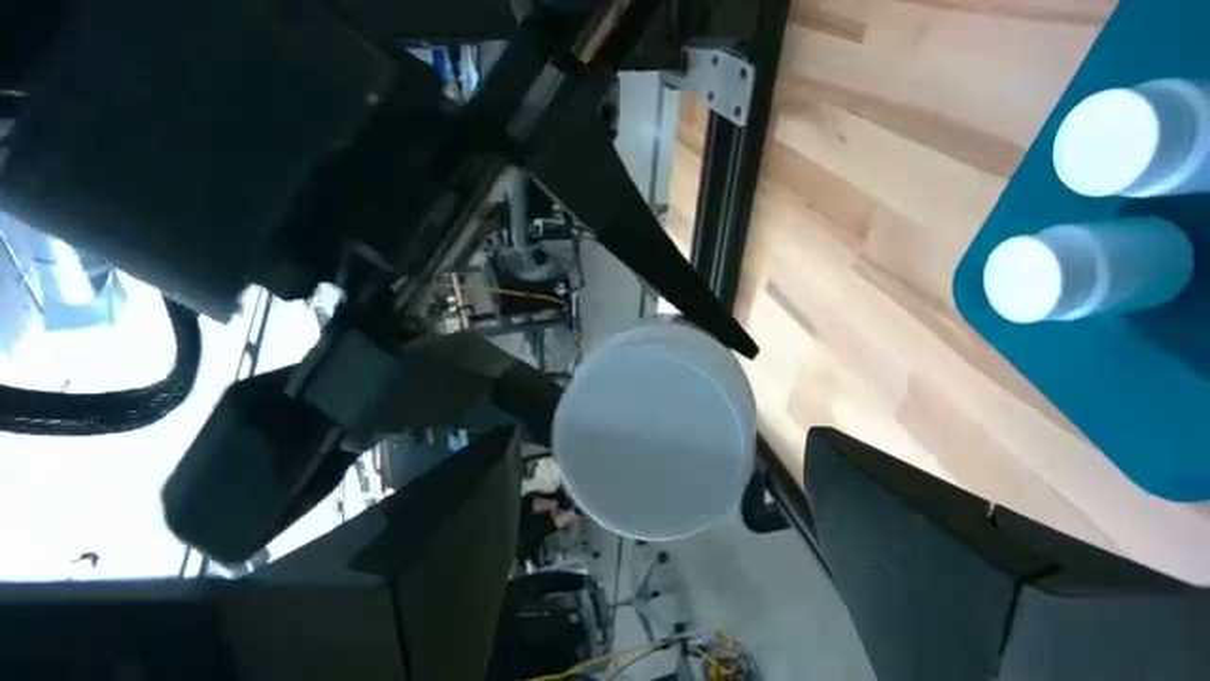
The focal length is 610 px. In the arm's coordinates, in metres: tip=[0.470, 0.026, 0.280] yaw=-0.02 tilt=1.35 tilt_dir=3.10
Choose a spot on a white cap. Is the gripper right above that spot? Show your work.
White cap: at (653, 437)
Going straight down, the gripper lands at: (666, 453)
Error right in the picture ≈ 0.000 m
Error up in the picture ≈ 0.003 m
Picture right, in the arm's axes = (cos(yaw), sin(yaw)) = (cos(-0.02), sin(-0.02)) = (1.000, -0.020)
Picture up, in the arm's axes = (-sin(yaw), cos(yaw)) = (0.020, 1.000)
Move = error right * picture right + error up * picture up = 0.000 * (1.000, -0.020) + 0.003 * (0.020, 1.000) = (0.000, 0.003) m
Target = tip + move = (0.470, 0.026) + (0.000, 0.003) = (0.470, 0.029) m
Distance to move = sqrt(0.000^2 + 0.003^2) = 0.003 m
Lined up (within 0.02 m)? 0.003 < 0.02, so yes
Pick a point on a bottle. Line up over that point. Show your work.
Bottle: at (1069, 273)
Going straight down, the gripper lands at: (666, 453)
Error right in the picture ≈ -0.094 m (as if seen from straight overhead; perspective puts the point's pixel right of the landing spot)
Error up in the picture ≈ 0.004 m
Picture right, in the arm's axes = (cos(yaw), sin(yaw)) = (cos(-0.02), sin(-0.02)) = (1.000, -0.020)
Picture up, in the arm's axes = (-sin(yaw), cos(yaw)) = (0.020, 1.000)
Move = error right * picture right + error up * picture up = -0.094 * (1.000, -0.020) + 0.004 * (0.020, 1.000) = (-0.094, 0.006) m
Target = tip + move = (0.470, 0.026) + (-0.094, 0.006) = (0.376, 0.032) m
Distance to move = sqrt((-0.094)^2 + 0.006^2) = 0.094 m
Lined up to begin with (within 0.02 m)? 0.094 >= 0.02, so no
